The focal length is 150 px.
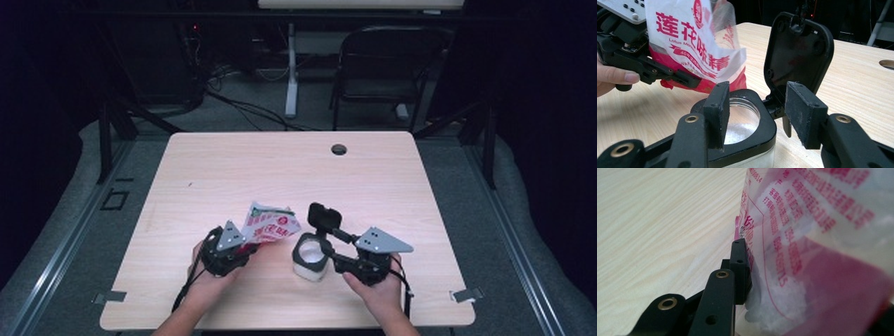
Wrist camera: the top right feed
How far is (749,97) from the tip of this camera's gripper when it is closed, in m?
0.052

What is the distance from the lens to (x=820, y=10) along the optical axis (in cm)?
170.8

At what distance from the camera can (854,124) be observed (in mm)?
62

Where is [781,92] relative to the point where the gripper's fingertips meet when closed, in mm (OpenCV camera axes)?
(26, 2, 33)

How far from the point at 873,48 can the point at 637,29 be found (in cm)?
52.7

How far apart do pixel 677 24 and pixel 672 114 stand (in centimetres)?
16.2

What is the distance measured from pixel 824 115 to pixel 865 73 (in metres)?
0.337

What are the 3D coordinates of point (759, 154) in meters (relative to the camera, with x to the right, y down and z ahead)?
(0.011, 0.059, 0.126)

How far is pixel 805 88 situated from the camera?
9.0 cm

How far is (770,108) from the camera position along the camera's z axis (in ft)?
0.491

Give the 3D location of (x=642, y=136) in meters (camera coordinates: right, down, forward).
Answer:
(-0.159, 0.082, 0.232)

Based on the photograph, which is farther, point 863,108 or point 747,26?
point 747,26

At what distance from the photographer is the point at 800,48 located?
112mm

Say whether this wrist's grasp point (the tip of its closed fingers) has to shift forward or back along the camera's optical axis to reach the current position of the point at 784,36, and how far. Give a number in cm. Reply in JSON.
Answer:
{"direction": "forward", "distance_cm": 1.9}

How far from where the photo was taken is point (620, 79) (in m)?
0.197

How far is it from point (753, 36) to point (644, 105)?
400mm

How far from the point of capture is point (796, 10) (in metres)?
1.536

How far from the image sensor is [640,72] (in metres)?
0.205

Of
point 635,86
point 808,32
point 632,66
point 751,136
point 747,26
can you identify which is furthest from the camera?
point 747,26

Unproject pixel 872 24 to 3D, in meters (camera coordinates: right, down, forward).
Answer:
(1.196, -0.558, 1.429)

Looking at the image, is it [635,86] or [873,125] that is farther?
[635,86]

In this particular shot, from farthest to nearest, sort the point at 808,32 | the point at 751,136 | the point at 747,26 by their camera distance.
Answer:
the point at 747,26 → the point at 751,136 → the point at 808,32

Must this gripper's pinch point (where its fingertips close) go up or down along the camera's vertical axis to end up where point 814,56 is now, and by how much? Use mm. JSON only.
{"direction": "up", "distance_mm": 24}

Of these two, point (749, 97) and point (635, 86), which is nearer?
point (749, 97)

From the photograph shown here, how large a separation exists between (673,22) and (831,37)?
6.27 inches

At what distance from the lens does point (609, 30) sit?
7.16 inches

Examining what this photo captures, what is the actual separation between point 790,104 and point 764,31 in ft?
1.767
